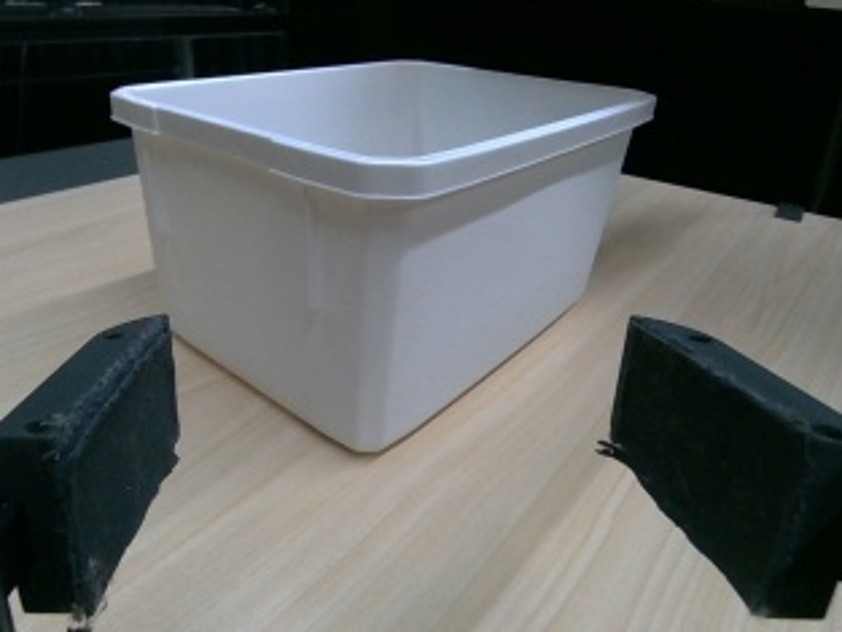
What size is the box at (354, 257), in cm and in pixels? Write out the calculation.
True size ≈ 25.3 cm
Edge pixels: (160, 276), (602, 235)
Apparent size = √((602 − 160)² + (276 − 235)²) = 444 px
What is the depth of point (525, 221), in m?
0.264
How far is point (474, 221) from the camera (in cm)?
23.1
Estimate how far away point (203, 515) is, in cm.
22.3
